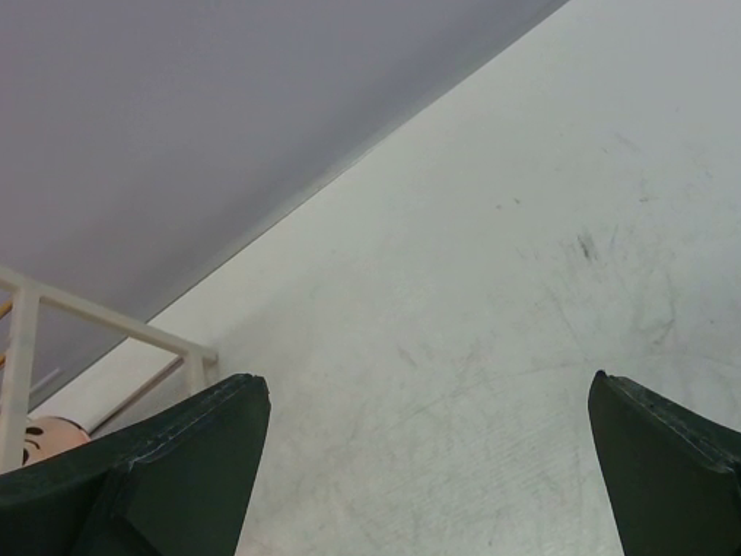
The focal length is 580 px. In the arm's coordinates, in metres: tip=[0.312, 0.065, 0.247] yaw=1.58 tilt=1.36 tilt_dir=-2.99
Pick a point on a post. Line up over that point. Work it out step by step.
Post: pixel (18, 367)
Going straight down, the gripper lands at: (646, 496)
Offset right in the picture ≈ -0.377 m
Offset up in the picture ≈ 0.090 m
Picture right, in the arm's axes = (cos(yaw), sin(yaw)) = (cos(1.58), sin(1.58)) = (-0.009, 1.000)
Picture up, in the arm's axes = (-sin(yaw), cos(yaw)) = (-1.000, -0.009)
Move = offset right × picture right + offset up × picture up = -0.377 × (-0.009, 1.000) + 0.090 × (-1.000, -0.009) = (-0.087, -0.378) m
New position = tip + move = (0.312, 0.065) + (-0.087, -0.378) = (0.225, -0.313) m
Length of the move = √((-0.087)² + (-0.378)²) = 0.388 m
Lined up already (within 0.02 m)? 0.388 ≥ 0.02, so no
